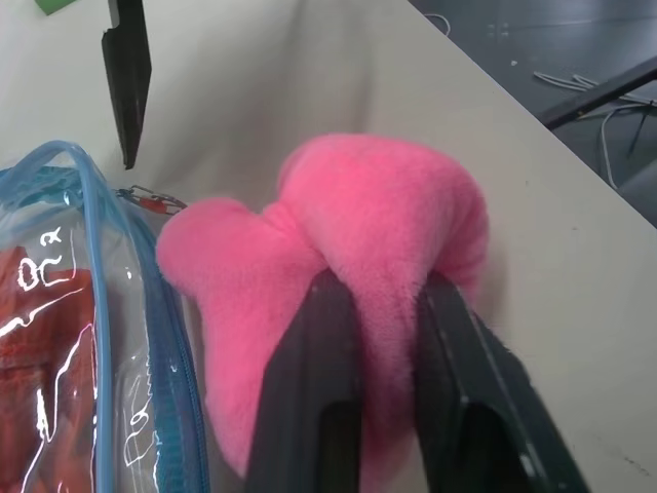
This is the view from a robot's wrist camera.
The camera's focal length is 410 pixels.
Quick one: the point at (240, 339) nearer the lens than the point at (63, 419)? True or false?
true

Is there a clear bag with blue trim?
Yes, a clear bag with blue trim is on the left.

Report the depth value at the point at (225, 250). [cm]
10.4 cm

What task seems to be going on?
Handling a soft plush item.

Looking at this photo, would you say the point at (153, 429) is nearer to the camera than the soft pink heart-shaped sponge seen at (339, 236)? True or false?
false

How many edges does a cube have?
A cube has 12 edges.

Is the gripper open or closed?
The gripper is partly closed, with a soft item pinched between its jaws.

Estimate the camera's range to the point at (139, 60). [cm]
16.7 cm

